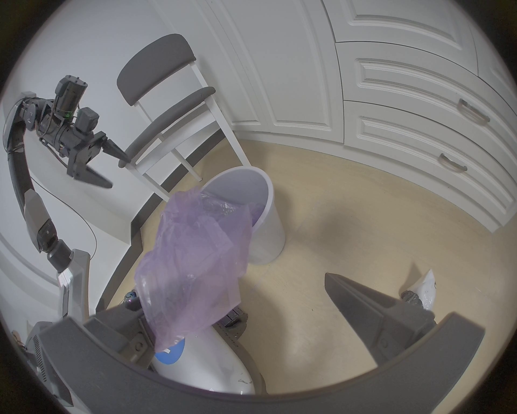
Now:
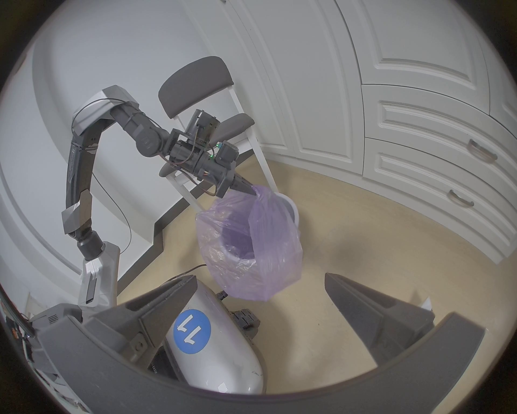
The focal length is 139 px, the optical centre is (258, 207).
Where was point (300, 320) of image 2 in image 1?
[291, 307]
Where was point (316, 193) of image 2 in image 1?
[295, 168]
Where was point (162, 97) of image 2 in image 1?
[120, 84]
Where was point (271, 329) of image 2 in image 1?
[261, 321]
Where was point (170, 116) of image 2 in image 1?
[131, 103]
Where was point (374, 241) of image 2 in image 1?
[363, 212]
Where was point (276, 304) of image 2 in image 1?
[263, 292]
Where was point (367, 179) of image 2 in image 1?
[349, 147]
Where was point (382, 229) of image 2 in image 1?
[370, 199]
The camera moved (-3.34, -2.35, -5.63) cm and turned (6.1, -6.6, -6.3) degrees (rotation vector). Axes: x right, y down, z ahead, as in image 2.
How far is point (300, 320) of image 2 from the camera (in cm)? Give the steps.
Same point in image 1: (291, 307)
Lens distortion: too large to triangulate
Depth ≈ 34.6 cm
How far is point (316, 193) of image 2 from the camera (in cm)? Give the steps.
Same point in image 1: (295, 168)
Lens distortion: small
With the camera's turn undone = (295, 168) rotated by (-6.1, 6.6, 6.3) degrees = (315, 188)
Parallax in y = 188 − 193 = -5 px, too small to triangulate
Depth ≈ 66.7 cm
